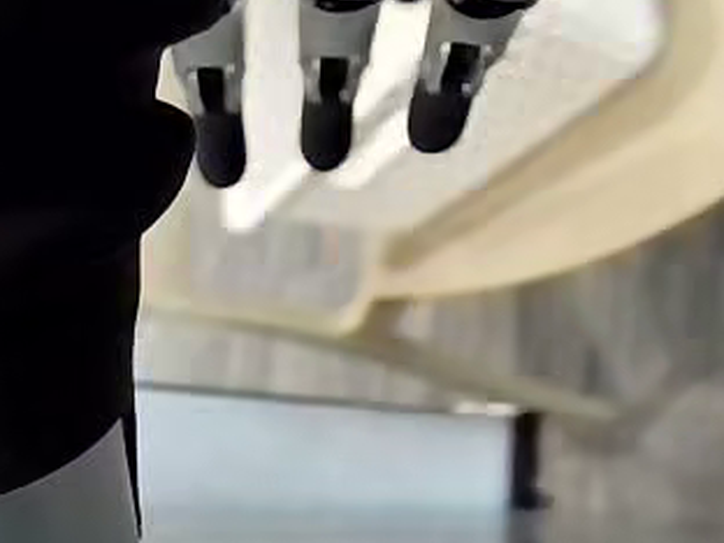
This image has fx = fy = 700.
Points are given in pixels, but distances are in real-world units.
<question>Measure the spot at pixel (268, 404) to the spot at pixel (692, 386), straight line. Roughly is fine. Tell me briefly.</question>
<answer>Estimated: 45 centimetres.</answer>
<question>Measure the spot at pixel (453, 272) to the spot at pixel (411, 230), straight line. Roughly is fine. Tell me briefly.</question>
<answer>Estimated: 5 centimetres.</answer>
<question>Measure the spot at pixel (449, 212) to the spot at pixel (319, 52), straight line. Roughly is fine. Tell me briefly.</question>
<answer>Estimated: 34 centimetres.</answer>
<question>Order the spot at pixel (268, 404) and the spot at pixel (319, 52) by distance to the camera: which is closest? Tell me briefly.</question>
<answer>That's the spot at pixel (319, 52).</answer>
<question>Which is nearest the camera out of the spot at pixel (453, 272) and the spot at pixel (511, 82)? Tell me briefly.</question>
<answer>The spot at pixel (511, 82), by the look of it.</answer>
<question>what is distance of the spot at pixel (411, 230) to the camera
Roughly is fine. Tell me briefly.</question>
<answer>50 centimetres.</answer>
